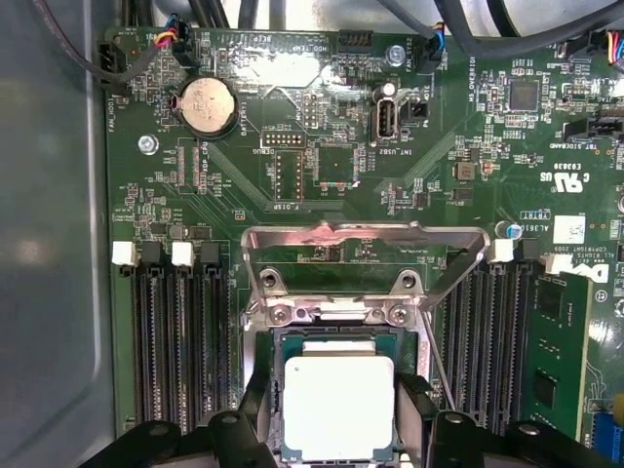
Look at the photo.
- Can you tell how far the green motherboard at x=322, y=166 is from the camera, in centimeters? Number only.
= 15.3
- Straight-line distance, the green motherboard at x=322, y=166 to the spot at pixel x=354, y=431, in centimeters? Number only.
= 10.6
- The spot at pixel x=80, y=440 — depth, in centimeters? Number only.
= 13.8
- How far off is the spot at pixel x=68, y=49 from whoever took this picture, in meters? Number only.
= 0.117
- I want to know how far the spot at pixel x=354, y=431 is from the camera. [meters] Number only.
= 0.152
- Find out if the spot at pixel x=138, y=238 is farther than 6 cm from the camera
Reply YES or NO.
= YES.
